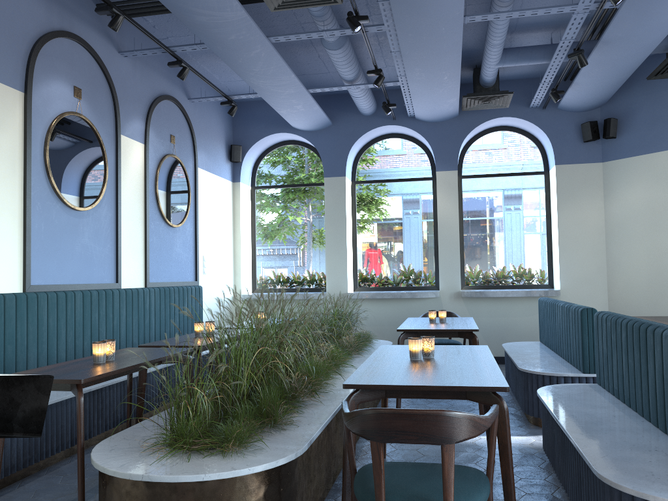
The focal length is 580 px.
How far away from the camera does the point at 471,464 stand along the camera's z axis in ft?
12.2

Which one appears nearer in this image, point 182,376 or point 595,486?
point 595,486

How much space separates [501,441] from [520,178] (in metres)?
6.60

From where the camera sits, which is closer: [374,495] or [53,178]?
[374,495]

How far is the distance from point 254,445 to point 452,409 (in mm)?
3087

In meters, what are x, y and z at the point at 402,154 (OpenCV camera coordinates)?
(1.03, -1.46, 8.75)

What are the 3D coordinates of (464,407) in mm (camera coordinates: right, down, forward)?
(1205, 1445, 5330)

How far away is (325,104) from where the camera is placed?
8.50m

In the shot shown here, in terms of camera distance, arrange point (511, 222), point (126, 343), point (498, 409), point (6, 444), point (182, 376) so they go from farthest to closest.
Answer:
point (511, 222) → point (126, 343) → point (6, 444) → point (182, 376) → point (498, 409)

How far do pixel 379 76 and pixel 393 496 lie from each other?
16.6ft

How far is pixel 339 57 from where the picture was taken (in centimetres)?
611

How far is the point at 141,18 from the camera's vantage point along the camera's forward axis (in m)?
5.91

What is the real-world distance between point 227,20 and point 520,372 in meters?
3.85

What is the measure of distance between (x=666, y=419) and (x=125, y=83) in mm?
5439

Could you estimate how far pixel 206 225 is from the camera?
772cm

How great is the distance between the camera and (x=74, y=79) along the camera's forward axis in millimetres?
5046

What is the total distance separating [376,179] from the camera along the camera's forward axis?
8.81m

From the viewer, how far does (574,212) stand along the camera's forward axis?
7756 mm

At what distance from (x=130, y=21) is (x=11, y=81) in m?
1.19

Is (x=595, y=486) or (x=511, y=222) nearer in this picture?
(x=595, y=486)

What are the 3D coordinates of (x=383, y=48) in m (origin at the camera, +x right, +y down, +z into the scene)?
(0.59, -2.38, 6.81)

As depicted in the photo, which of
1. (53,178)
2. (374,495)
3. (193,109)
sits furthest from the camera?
(193,109)

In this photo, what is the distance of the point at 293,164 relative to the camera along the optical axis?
9.08m
